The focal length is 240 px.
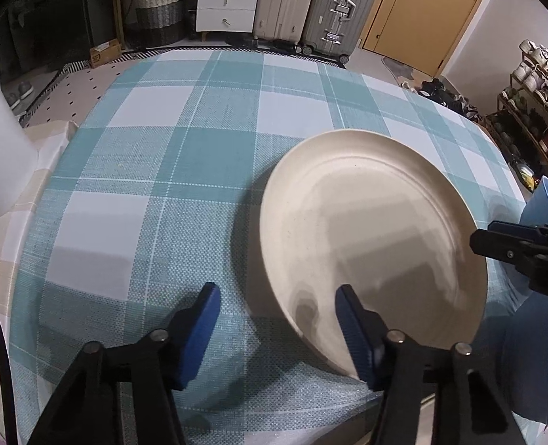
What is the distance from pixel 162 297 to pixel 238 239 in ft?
0.225

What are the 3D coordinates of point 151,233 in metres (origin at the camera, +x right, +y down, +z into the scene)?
(-0.090, 0.008, 0.163)

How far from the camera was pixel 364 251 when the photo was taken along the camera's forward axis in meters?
0.180

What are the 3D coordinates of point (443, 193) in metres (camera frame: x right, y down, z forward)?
(0.178, -0.031, 0.209)

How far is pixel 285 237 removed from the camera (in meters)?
0.170

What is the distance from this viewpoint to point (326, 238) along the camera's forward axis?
18.0cm

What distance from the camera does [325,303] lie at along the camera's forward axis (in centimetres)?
15.7

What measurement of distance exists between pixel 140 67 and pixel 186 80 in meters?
0.104

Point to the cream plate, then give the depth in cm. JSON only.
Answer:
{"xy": [370, 237], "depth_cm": 18.6}

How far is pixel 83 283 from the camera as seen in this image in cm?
13.4

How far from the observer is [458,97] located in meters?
1.494

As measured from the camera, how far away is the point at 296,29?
1229 mm

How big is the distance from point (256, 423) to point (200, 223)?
0.147 metres

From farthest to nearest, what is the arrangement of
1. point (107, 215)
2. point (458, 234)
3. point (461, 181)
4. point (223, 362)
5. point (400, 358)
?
point (461, 181) → point (458, 234) → point (107, 215) → point (223, 362) → point (400, 358)

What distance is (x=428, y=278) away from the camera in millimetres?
177

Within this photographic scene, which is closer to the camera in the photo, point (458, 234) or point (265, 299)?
point (265, 299)

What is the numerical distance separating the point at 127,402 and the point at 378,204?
0.252 meters

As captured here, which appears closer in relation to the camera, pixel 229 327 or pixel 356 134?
pixel 229 327
